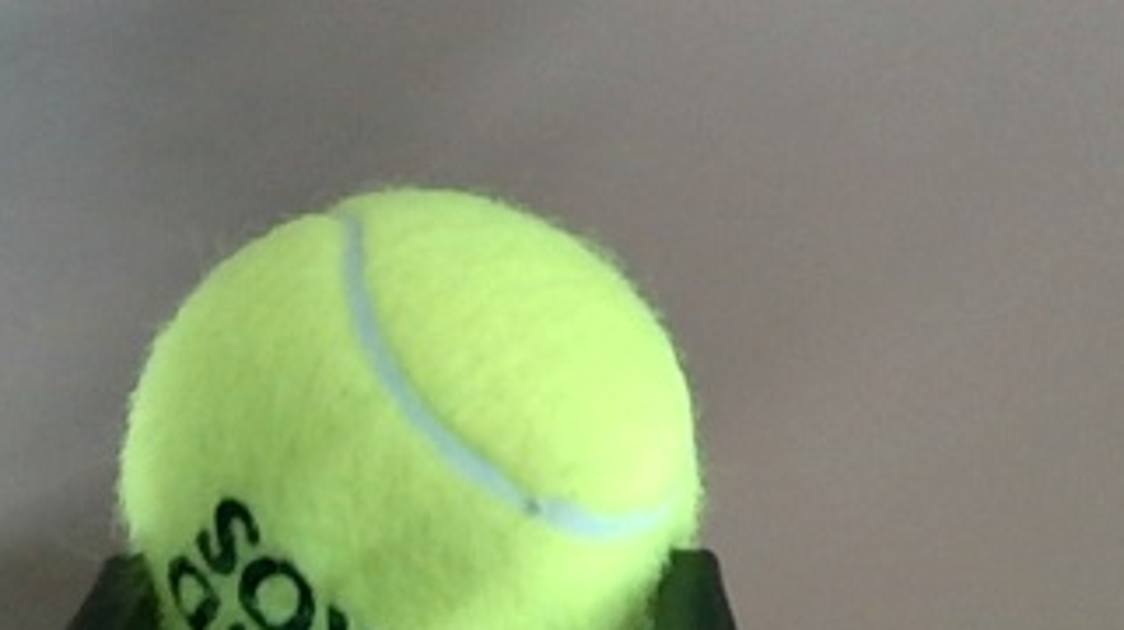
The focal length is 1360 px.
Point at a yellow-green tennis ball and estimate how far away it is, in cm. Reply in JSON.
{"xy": [407, 481], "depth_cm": 12.8}
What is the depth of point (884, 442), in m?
0.393
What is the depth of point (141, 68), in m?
0.339
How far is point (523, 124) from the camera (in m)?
0.346
